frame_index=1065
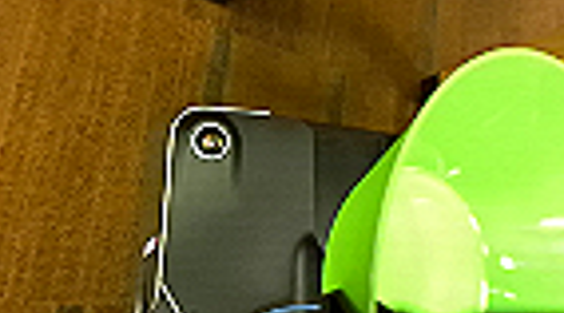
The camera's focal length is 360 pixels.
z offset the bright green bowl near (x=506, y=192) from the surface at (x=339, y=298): 5.8 cm
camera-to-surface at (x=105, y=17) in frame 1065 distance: 73.4 cm
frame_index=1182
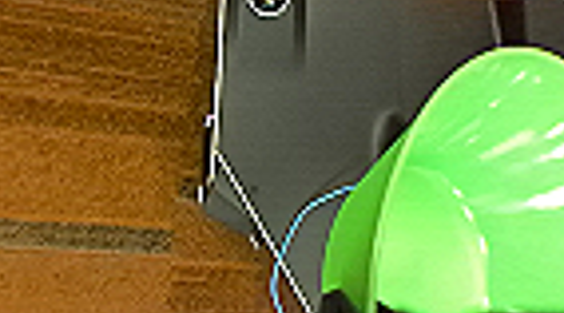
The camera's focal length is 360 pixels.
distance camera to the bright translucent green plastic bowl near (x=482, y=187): 19.2 cm
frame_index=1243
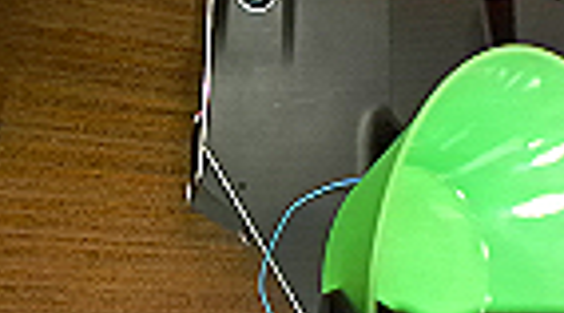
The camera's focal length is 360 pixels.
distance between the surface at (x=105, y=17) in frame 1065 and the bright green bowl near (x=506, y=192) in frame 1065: 78.5 cm
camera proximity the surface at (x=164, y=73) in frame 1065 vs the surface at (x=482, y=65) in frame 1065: the surface at (x=482, y=65) in frame 1065
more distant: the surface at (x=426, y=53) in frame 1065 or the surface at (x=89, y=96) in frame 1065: the surface at (x=426, y=53) in frame 1065
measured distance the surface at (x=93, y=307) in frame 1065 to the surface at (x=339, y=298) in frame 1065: 70.8 cm
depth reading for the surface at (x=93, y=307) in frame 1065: 69.1 cm
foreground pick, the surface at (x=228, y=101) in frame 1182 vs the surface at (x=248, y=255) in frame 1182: the surface at (x=228, y=101) in frame 1182
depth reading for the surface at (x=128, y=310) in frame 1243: 67.0 cm
